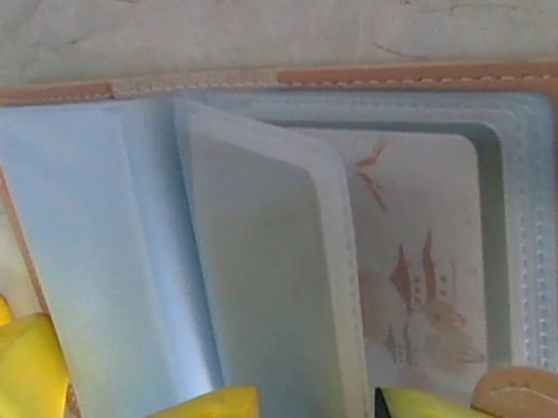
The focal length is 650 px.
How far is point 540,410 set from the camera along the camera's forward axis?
0.088 metres

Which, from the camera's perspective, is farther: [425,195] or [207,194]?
[207,194]

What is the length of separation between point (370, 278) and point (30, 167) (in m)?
0.088

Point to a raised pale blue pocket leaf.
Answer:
(274, 255)

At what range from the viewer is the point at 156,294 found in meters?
0.137

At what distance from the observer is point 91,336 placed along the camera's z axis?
6.51 inches

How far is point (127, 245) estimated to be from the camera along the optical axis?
0.138 meters

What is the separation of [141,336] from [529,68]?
101mm

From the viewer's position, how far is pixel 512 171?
89 millimetres

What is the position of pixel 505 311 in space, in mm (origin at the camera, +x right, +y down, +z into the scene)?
(34, 15, 97)

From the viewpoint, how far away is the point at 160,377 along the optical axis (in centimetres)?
14.7

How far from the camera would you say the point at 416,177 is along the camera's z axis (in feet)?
0.319

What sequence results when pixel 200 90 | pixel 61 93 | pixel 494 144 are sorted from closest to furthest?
pixel 494 144 < pixel 200 90 < pixel 61 93

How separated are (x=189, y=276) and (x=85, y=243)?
0.030 metres

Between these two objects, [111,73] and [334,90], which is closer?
[334,90]

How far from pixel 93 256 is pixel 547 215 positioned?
0.100m

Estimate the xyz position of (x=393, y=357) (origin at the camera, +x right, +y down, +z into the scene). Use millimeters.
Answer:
(20, 25, 112)

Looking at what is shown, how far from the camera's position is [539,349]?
9.7 cm
